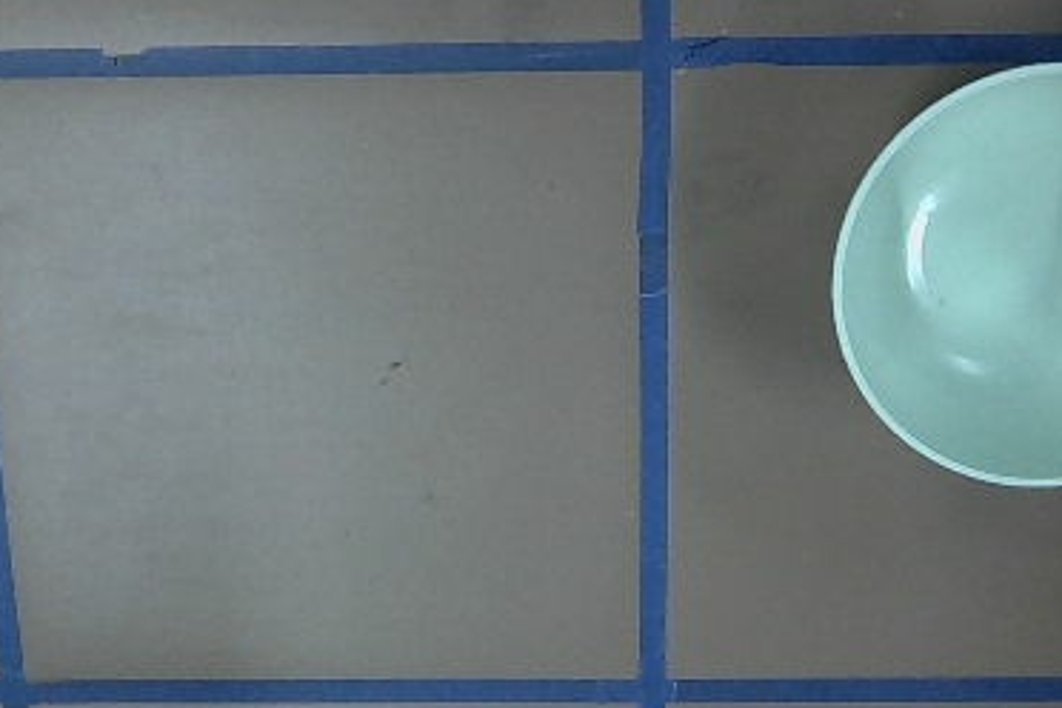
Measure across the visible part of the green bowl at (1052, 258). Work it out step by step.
Physical size ≈ 13.2 cm
Opposite edges: (1052, 67), (1052, 483)
Size in the image = 483 − 67 = 416 px
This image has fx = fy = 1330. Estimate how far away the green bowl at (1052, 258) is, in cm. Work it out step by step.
Depth = focal length × physical size ÷ size in the image = 1330 × 13.2 ÷ 416 = 42.2 cm
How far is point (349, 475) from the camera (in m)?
0.484
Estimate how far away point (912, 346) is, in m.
0.452
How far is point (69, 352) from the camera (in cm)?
47.5
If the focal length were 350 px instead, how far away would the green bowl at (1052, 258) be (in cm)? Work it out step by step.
Depth = focal length × physical size ÷ size in the image = 350 × 13.2 ÷ 416 = 11.1 cm
